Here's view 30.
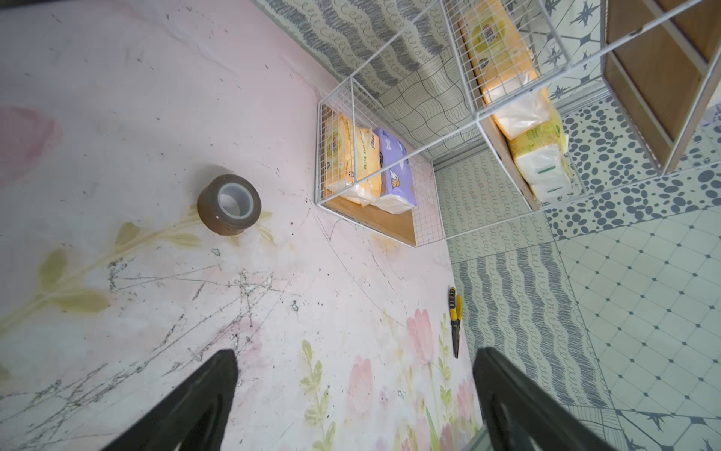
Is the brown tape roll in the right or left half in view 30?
left

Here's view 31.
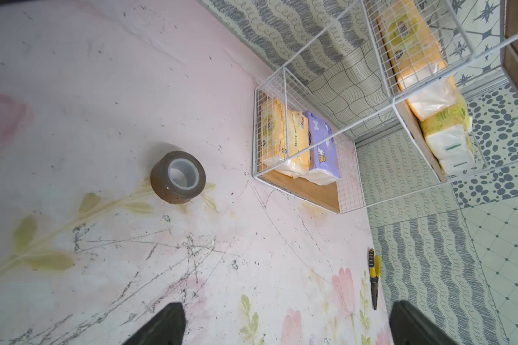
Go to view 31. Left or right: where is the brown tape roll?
left

